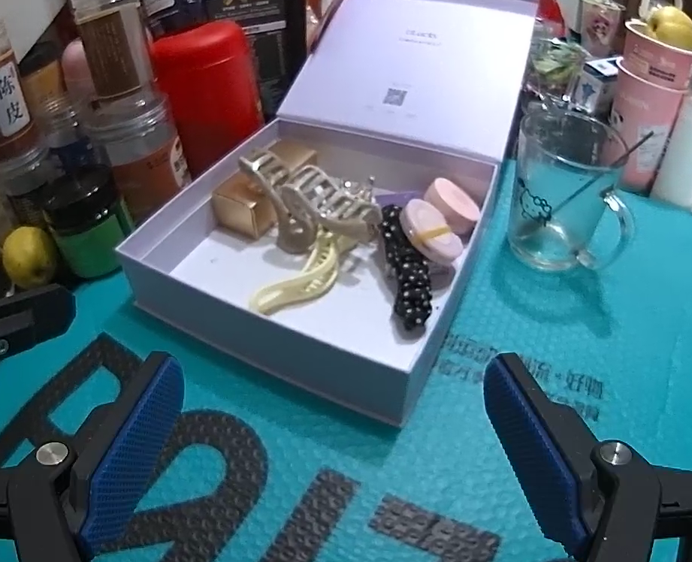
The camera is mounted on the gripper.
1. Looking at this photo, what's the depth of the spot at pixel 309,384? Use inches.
11.1 inches.
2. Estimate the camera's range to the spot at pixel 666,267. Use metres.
0.341 metres.
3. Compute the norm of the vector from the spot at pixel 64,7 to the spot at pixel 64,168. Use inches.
6.9 inches.
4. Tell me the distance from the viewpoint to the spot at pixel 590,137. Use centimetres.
32.4 centimetres.
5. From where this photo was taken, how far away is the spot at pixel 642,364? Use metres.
0.282 metres.
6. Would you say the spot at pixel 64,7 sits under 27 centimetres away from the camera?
No.
